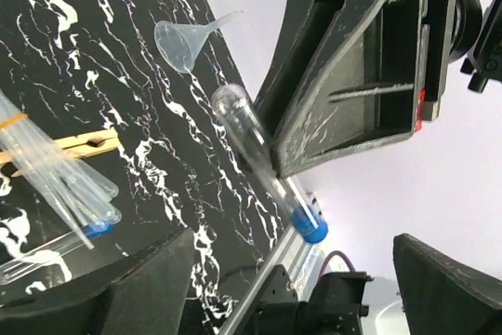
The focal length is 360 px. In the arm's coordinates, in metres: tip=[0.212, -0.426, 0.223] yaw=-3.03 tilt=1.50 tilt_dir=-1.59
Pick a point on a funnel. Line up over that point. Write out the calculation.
Funnel: pixel (181, 43)
Where the gripper would land: (294, 242)
Gap right in the image: about 0.055 m, ignoring height (the point only appears left of the landing spot because of the viewpoint)
Gap up in the image: about 0.334 m
Image right, in the arm's axes = (cos(yaw), sin(yaw)) = (cos(-3.03), sin(-3.03)) = (-0.994, -0.111)
Image up, in the arm's axes = (-sin(yaw), cos(yaw)) = (0.111, -0.994)
Move = gap right * image right + gap up * image up = 0.055 * (-0.994, -0.111) + 0.334 * (0.111, -0.994) = (-0.018, -0.338) m
New position = tip + move = (0.212, -0.426) + (-0.018, -0.338) = (0.194, -0.764) m
Distance to move = sqrt((-0.018)^2 + (-0.338)^2) = 0.338 m
Lined up before moving (within 0.02 m)? 0.338 >= 0.02, so no
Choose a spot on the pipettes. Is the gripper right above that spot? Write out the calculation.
Pipettes: pixel (57, 188)
Where the gripper would land: (294, 242)
Gap right in the image: about -0.017 m
Gap up in the image: about 0.070 m
Image right, in the arm's axes = (cos(yaw), sin(yaw)) = (cos(-3.03), sin(-3.03)) = (-0.994, -0.111)
Image up, in the arm's axes = (-sin(yaw), cos(yaw)) = (0.111, -0.994)
Move = gap right * image right + gap up * image up = -0.017 * (-0.994, -0.111) + 0.070 * (0.111, -0.994) = (0.025, -0.068) m
New position = tip + move = (0.212, -0.426) + (0.025, -0.068) = (0.237, -0.494) m
Distance to move = sqrt(0.025^2 + (-0.068)^2) = 0.072 m
Lined up (within 0.02 m)? 0.072 >= 0.02, so no
